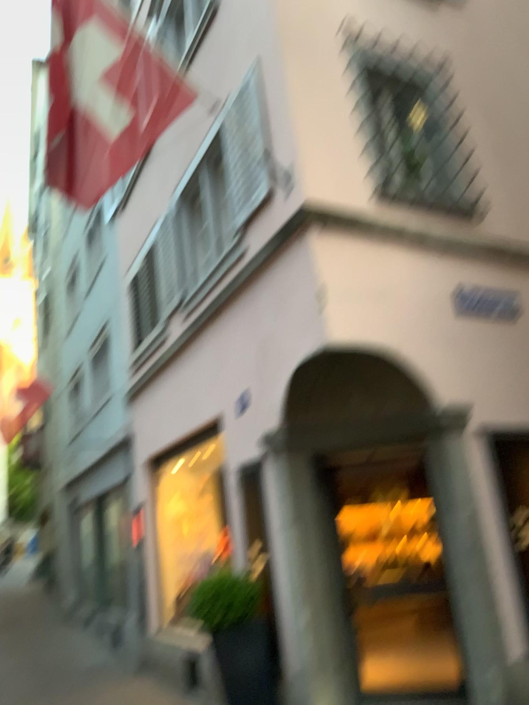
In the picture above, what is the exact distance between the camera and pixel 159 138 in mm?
4359

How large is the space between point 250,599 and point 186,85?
3.94m

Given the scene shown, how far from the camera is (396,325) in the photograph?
459 cm

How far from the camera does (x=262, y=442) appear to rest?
4.92 m

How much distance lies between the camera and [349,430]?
193 inches

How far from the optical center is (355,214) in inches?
186

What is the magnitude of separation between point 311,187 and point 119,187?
1.43 metres

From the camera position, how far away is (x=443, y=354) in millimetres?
4727

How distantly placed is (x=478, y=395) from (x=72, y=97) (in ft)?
11.7

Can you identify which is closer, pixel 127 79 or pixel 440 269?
pixel 127 79

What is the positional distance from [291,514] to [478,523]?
133 cm

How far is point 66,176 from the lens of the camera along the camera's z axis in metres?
4.03

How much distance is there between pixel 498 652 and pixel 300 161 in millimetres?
3715

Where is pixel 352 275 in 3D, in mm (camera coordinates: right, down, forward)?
(641, -559, 4545)

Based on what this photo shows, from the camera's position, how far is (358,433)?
4.89 metres

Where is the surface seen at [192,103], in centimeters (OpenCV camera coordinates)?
(-54, -187, 469)

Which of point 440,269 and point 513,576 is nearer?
point 513,576

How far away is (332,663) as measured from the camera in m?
4.58

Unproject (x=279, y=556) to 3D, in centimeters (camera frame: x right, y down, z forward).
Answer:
(11, 150, 462)

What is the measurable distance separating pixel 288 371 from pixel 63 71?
2.59 metres
